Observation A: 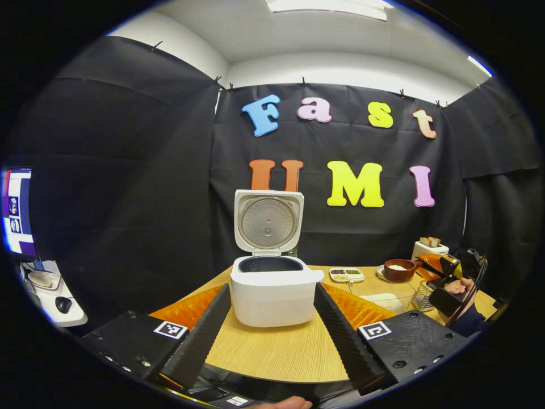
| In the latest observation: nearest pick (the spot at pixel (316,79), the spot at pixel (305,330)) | the spot at pixel (305,330) |
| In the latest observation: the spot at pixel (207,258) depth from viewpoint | 103 cm |
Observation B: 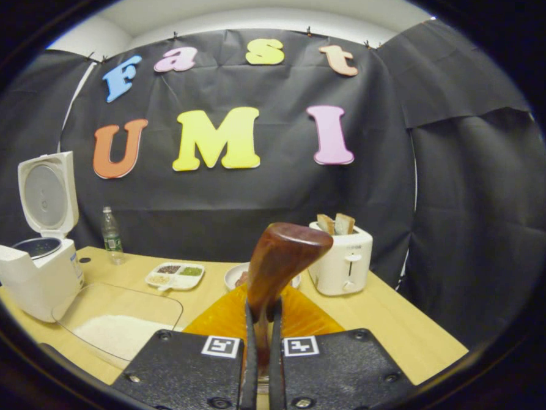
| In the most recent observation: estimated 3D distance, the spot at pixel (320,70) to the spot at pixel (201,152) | 74 cm |
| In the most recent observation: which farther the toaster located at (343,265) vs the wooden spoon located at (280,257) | the toaster |
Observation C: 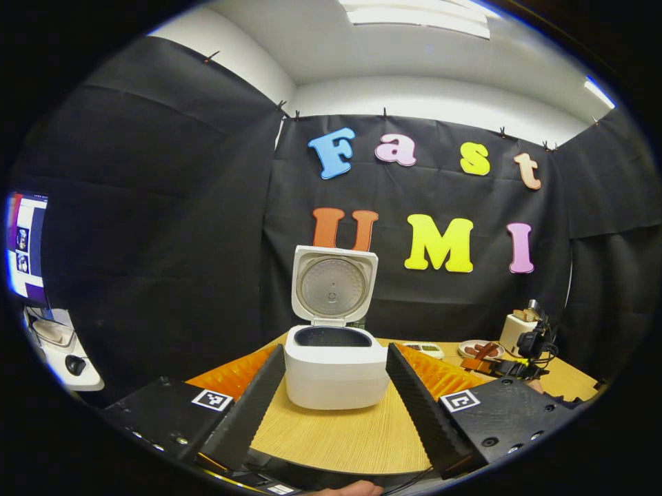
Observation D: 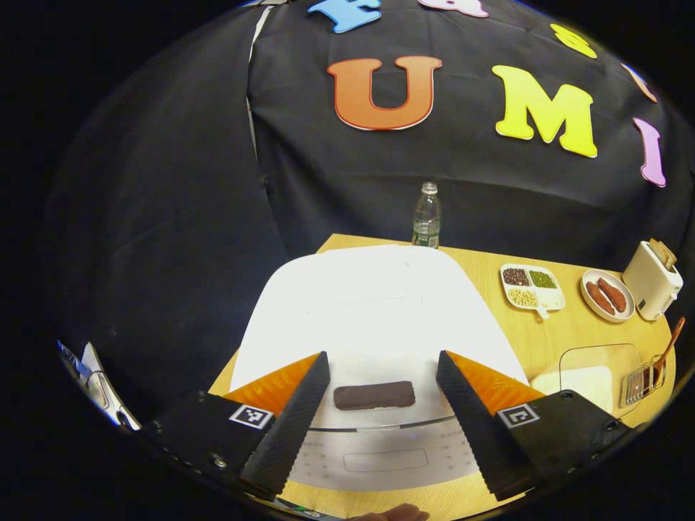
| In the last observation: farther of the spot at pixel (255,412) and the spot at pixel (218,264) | the spot at pixel (218,264) |
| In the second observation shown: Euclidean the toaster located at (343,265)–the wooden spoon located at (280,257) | 37 cm |
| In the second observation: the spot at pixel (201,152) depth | 73 cm |
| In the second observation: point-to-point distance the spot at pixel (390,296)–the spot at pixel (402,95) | 102 cm |
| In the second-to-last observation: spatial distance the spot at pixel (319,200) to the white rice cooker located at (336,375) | 91 cm |
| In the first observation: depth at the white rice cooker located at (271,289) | 34 cm |
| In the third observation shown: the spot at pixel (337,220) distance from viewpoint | 104 cm |
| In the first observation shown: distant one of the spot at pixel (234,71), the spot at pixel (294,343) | the spot at pixel (234,71) |
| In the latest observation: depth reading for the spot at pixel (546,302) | 33 cm |
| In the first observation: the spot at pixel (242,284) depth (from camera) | 34 cm |
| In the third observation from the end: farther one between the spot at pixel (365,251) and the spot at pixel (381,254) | the spot at pixel (381,254) |
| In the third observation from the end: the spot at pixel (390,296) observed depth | 37 cm |
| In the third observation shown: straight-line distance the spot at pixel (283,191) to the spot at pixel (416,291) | 85 cm |
